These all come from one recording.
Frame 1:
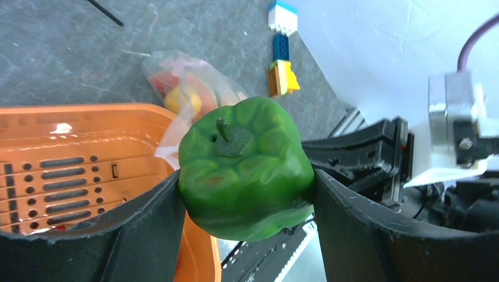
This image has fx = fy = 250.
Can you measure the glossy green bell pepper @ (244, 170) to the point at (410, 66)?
About 0.612 m
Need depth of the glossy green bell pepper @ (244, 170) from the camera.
About 0.113 m
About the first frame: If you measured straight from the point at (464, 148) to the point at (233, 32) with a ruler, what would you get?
About 0.503 m
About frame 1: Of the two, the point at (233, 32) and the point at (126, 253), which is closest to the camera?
The point at (126, 253)
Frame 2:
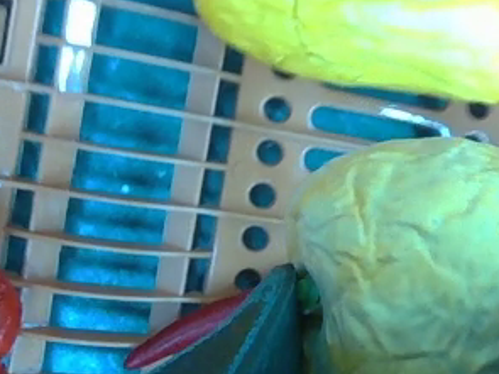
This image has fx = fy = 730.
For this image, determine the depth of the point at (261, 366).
About 0.098 m
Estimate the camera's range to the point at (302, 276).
About 0.134 m
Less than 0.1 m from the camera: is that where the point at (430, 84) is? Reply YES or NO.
NO
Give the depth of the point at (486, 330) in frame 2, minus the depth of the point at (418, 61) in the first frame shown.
-0.434 m
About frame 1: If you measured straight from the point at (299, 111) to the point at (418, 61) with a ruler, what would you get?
About 0.279 m
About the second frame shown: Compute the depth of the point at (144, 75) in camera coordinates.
About 0.263 m
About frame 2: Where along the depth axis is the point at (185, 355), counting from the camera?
About 0.102 m
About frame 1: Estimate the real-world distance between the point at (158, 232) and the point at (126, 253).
About 0.023 m
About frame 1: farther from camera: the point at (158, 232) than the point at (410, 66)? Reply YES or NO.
NO
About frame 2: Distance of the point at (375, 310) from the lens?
About 0.121 m
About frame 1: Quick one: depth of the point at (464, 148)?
About 0.151 m
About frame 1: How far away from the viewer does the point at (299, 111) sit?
About 0.628 m
